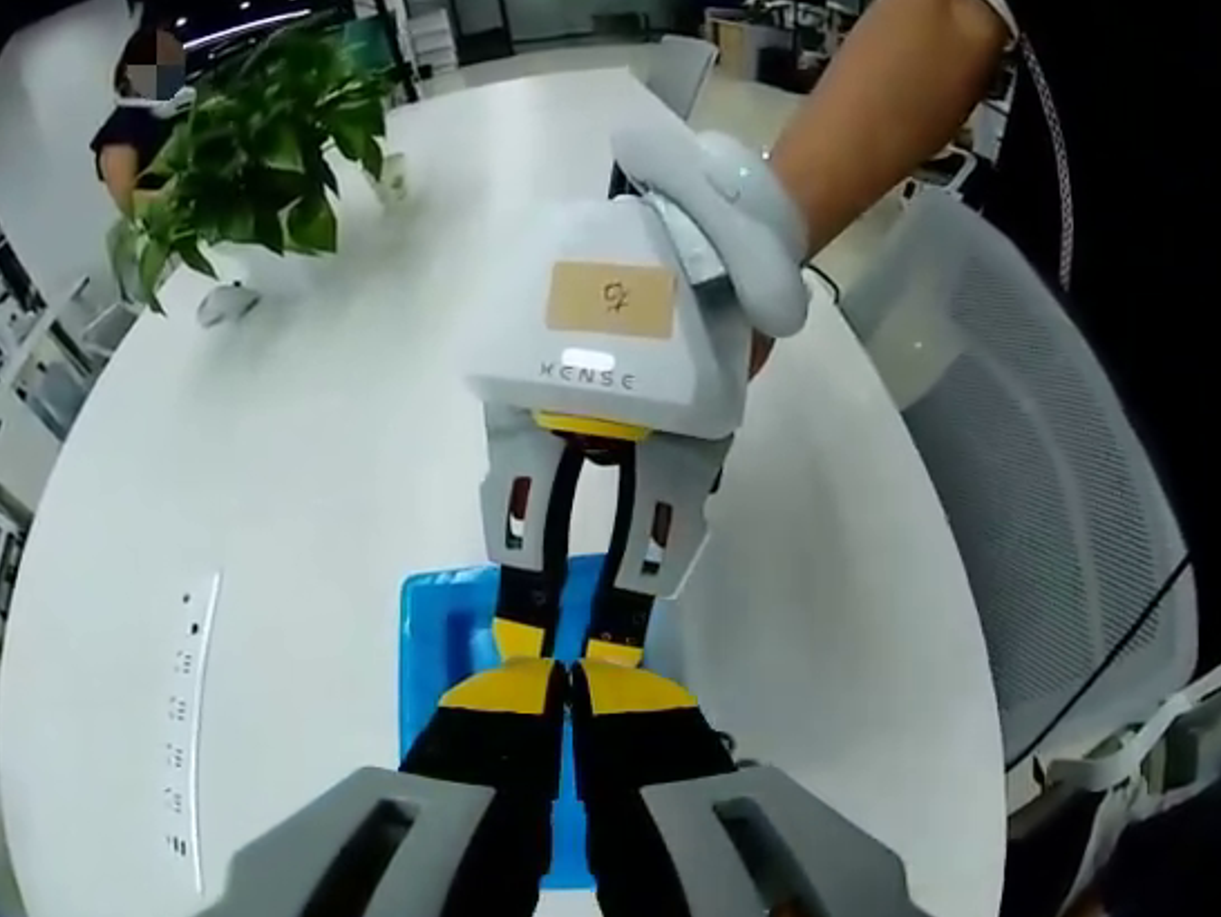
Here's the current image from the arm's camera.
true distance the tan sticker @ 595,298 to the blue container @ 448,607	0.22 m
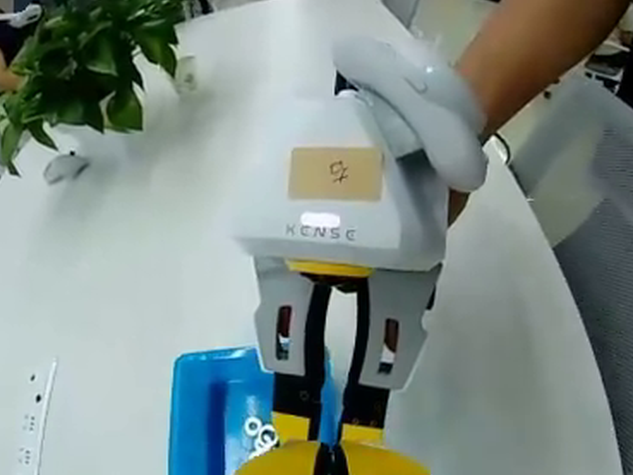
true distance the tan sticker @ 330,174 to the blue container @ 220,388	0.25 m
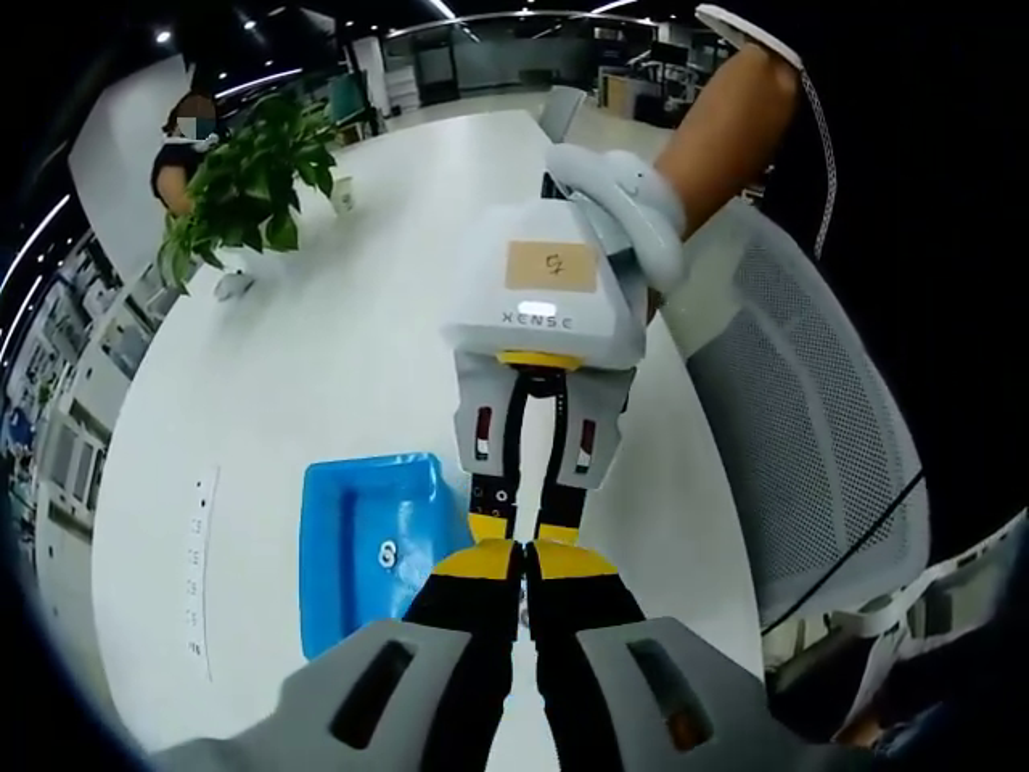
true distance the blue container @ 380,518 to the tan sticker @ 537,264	0.26 m
